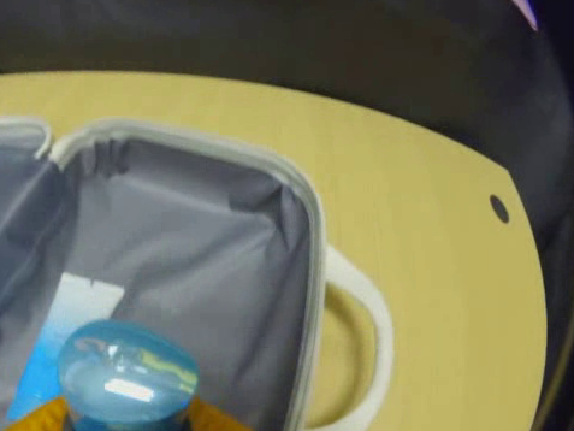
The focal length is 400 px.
the spot at (135, 285) depth ... 266 mm.
the spot at (401, 247) camera range ... 384 mm.
the spot at (409, 348) camera range ... 307 mm.
